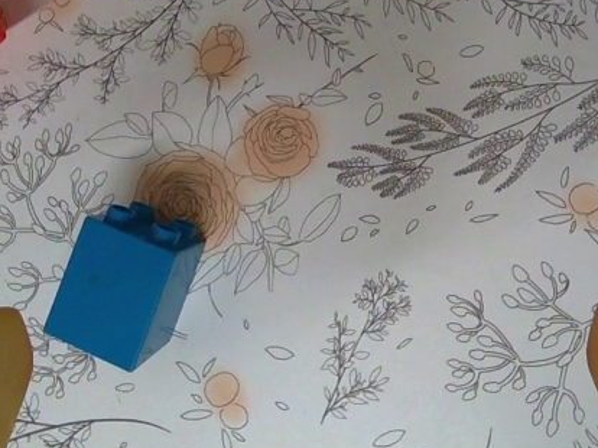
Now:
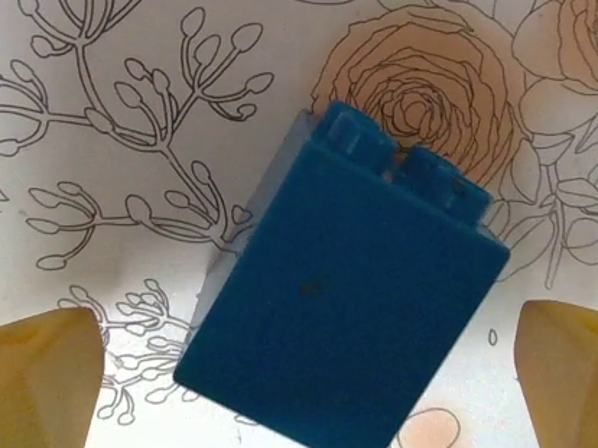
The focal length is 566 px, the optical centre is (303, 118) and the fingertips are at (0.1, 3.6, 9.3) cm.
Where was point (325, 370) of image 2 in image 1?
[106, 320]
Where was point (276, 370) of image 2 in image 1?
[85, 323]
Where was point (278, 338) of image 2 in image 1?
[84, 308]
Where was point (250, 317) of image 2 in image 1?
[71, 299]
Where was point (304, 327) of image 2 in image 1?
[94, 301]
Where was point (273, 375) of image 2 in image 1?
[84, 325]
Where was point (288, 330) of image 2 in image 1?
[87, 303]
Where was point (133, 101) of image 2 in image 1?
[53, 217]
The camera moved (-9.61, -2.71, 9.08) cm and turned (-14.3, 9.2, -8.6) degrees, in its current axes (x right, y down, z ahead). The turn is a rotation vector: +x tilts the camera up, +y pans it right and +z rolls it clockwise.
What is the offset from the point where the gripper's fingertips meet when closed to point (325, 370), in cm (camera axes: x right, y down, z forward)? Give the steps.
Match in image 1: (106, 320)
Lens distortion: small
With the camera's turn undone = (106, 320) rotated by (14.3, -9.2, 8.6) degrees = (-9, 141)
Disparity in x = -9 - 325 = -334 px
Pixels from centre = -9 - 303 = -312 px
Depth = (focal length × move right - pixels from centre × move ahead) / disparity = (566 × (-9.61) - (-312) × 9.08) / (-334) = (-5439.26 - (-2832.96)) / (-334) = -2606.3 / (-334) = 7.8 cm
Right of the camera = (x - centre x) × depth / focal length = (325 - 303) × 7.8 / 566 = 0.3 cm
Down from the camera = (y - centre y) × depth / focal length = (370 - 118) × 7.8 / 566 = 3.5 cm
From the fingertips = (right, down, depth) - fingertips = (0.3, 3.5, 7.8) - (0.1, 3.6, 9.3) = (0.2, -0.1, -1.5) cm
If I closed now, would that point be between the fingertips? yes
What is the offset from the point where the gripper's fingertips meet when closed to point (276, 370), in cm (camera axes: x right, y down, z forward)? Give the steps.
Match in image 1: (85, 323)
Lens distortion: small
With the camera's turn undone = (85, 323) rotated by (14.3, -9.2, 8.6) degrees = (-32, 142)
Disparity in x = -32 - 276 = -308 px
Pixels from centre = -32 - 303 = -335 px
Depth = (focal length × move right - pixels from centre × move ahead) / disparity = (566 × (-9.61) - (-335) × 9.08) / (-308) = (-5439.26 - (-3041.8)) / (-308) = -2397.46 / (-308) = 7.8 cm
Right of the camera = (x - centre x) × depth / focal length = (276 - 303) × 7.8 / 566 = -0.4 cm
Down from the camera = (y - centre y) × depth / focal length = (370 - 118) × 7.8 / 566 = 3.5 cm
From the fingertips = (right, down, depth) - fingertips = (-0.4, 3.5, 7.8) - (0.1, 3.6, 9.3) = (-0.5, -0.1, -1.5) cm
If I closed now, would that point be between the fingertips? yes
